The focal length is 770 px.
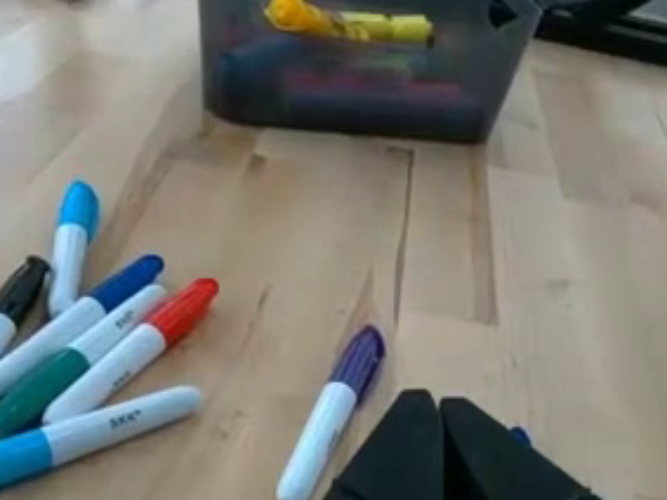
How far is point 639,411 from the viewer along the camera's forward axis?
24.4 cm

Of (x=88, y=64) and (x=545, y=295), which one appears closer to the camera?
(x=545, y=295)

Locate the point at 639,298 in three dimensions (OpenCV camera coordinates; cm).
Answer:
(12.0, 1.9, 29.2)

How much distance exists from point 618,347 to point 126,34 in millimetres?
307

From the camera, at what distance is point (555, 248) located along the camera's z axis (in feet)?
1.025

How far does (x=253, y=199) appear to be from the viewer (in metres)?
0.311

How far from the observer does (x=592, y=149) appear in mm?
398

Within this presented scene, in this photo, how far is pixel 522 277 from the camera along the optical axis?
0.293 meters

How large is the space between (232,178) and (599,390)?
0.170 meters

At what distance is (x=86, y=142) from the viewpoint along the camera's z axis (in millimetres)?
337

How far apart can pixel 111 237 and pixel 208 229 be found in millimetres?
36

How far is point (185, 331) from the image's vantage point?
9.57 inches

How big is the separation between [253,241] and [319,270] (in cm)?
2.9

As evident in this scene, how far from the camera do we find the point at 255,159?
0.340 meters

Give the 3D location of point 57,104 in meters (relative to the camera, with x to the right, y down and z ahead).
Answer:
(-0.124, -0.065, 0.357)

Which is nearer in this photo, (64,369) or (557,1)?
(64,369)

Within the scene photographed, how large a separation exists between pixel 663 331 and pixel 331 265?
126 millimetres

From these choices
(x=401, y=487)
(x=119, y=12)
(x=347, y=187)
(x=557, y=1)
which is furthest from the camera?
(x=557, y=1)

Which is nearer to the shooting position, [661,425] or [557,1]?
[661,425]

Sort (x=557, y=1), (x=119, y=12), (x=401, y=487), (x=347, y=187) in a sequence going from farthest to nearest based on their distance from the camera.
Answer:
(x=557, y=1)
(x=119, y=12)
(x=347, y=187)
(x=401, y=487)

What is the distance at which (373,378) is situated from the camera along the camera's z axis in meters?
0.251

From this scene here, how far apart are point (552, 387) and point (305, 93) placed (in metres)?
0.222

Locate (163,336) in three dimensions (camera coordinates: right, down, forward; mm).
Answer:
(-52, 27, 236)
